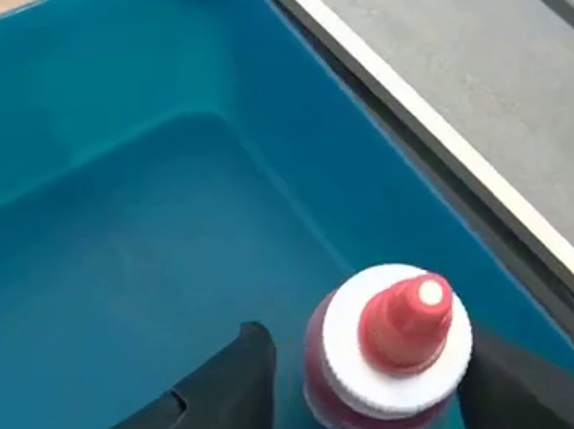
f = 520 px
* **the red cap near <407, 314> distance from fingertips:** 3.0 centimeters
